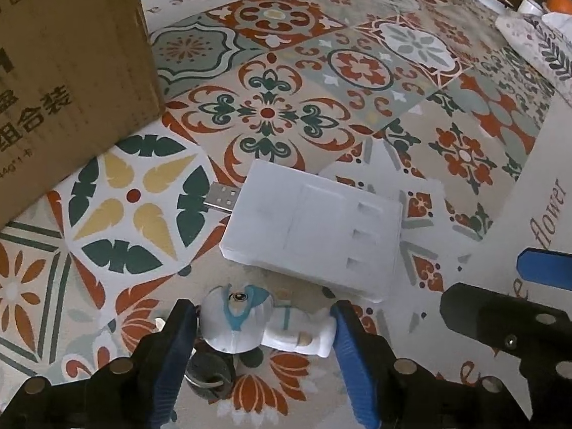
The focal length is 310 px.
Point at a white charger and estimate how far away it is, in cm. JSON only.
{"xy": [298, 224], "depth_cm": 12.8}
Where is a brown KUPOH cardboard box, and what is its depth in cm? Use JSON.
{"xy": [53, 64], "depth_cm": 9.8}
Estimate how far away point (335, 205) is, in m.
0.13
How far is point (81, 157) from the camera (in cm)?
15.2
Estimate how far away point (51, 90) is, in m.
0.11
